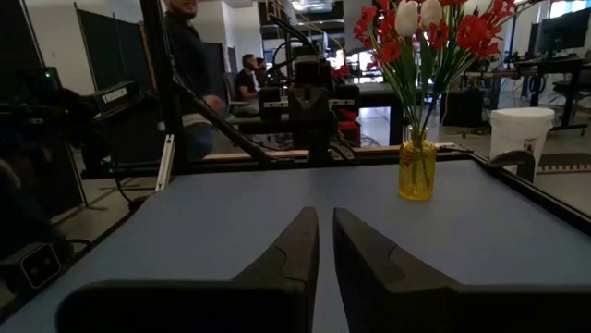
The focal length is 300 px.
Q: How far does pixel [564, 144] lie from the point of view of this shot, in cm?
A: The camera is 349.0 cm from pixel [564, 144].
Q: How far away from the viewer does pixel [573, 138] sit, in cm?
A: Depth: 367.8 cm.
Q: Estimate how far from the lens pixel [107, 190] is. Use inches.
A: Close to 120.9 in.
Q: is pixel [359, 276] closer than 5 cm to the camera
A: nope
